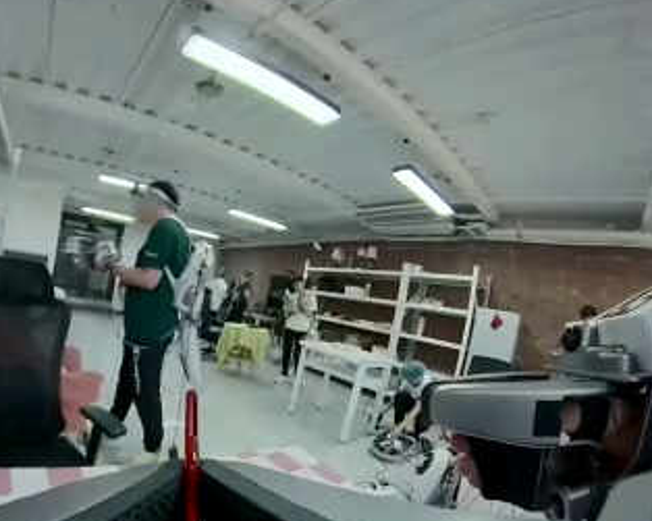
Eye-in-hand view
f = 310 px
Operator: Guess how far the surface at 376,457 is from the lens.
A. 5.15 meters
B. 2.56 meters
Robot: B
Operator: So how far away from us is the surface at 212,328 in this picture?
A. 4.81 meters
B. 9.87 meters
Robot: A
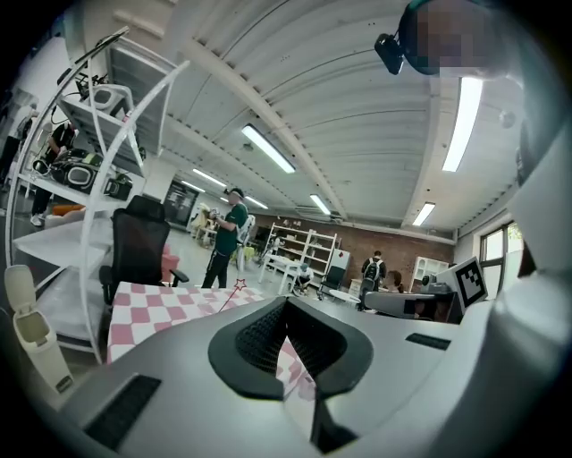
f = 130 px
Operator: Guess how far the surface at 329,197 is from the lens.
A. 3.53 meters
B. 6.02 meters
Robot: A
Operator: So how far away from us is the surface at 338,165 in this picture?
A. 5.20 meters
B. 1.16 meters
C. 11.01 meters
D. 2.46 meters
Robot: D
